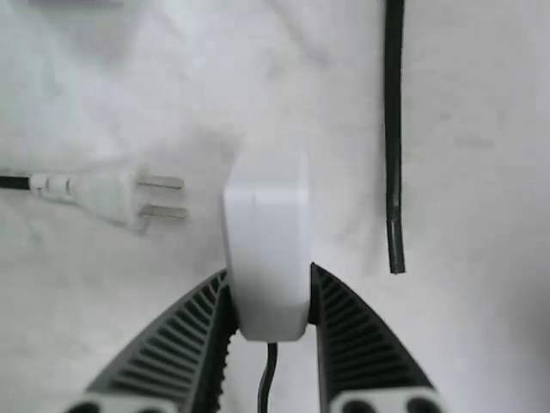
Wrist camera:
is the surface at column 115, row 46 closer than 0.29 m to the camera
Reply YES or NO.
YES.
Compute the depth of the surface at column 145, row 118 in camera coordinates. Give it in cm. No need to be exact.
14 cm.
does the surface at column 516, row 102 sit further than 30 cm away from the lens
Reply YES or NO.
NO.
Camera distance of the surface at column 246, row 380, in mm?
190 mm.
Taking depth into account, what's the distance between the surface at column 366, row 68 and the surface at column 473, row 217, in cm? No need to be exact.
7 cm.
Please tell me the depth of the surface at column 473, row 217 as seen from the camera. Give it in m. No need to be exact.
0.15 m.
